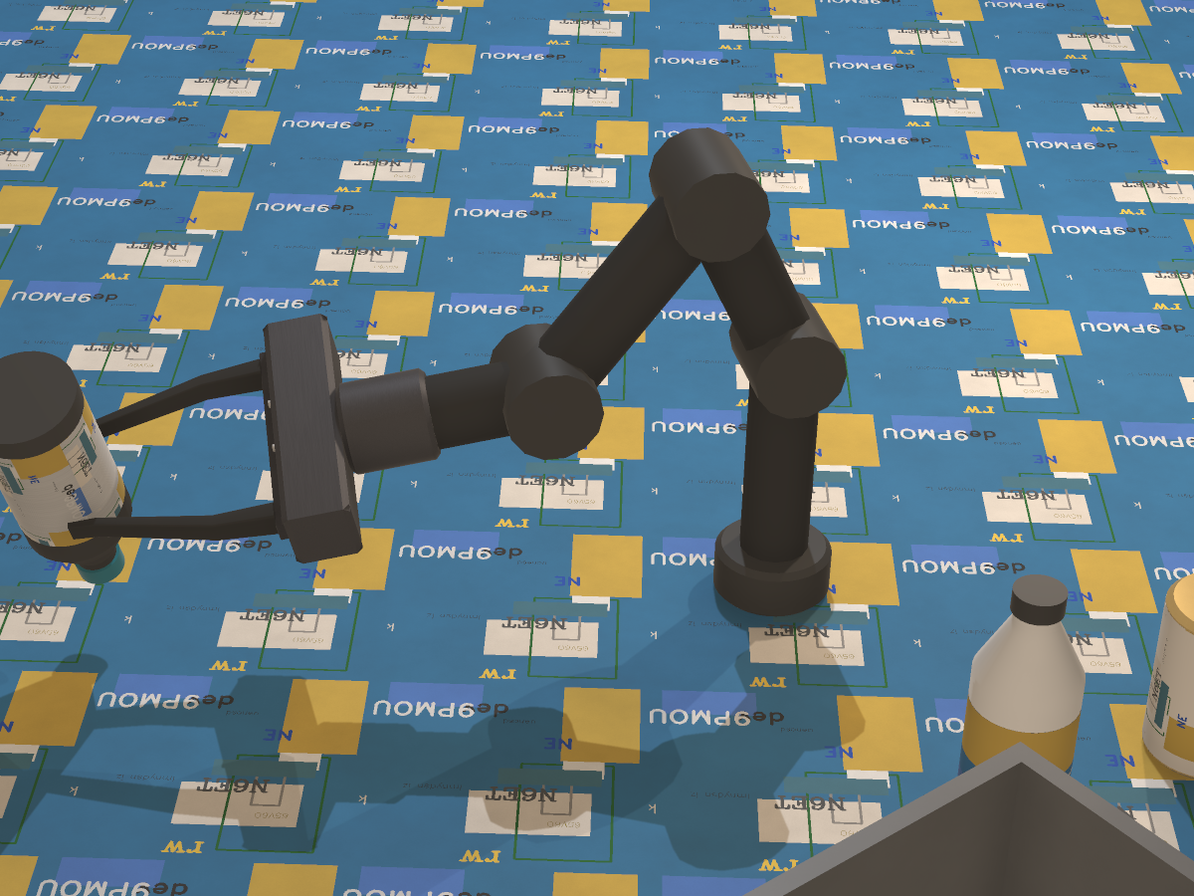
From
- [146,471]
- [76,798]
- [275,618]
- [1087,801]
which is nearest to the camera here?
[1087,801]

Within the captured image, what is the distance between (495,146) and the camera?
2204 millimetres

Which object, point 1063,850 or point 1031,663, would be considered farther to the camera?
point 1031,663

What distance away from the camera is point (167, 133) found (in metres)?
2.21

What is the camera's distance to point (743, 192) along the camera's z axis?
1425mm

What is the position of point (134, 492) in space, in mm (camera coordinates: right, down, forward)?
(-327, 31, 1708)

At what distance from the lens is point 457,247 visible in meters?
2.04

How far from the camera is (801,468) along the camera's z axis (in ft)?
5.10

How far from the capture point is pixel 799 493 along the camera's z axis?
1.56m

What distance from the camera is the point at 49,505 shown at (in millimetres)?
1428

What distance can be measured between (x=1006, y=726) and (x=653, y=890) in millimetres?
221

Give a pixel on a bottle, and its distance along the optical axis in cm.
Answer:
[58, 465], 140.4 cm

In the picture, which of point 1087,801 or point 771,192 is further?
point 771,192

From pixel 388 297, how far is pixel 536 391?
1.805 ft

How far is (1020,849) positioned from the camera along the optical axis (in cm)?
123.2

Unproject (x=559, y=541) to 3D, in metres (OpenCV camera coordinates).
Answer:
(-0.026, 0.064, 1.667)

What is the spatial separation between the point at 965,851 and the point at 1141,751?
312 mm

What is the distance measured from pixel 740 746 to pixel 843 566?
8.26 inches
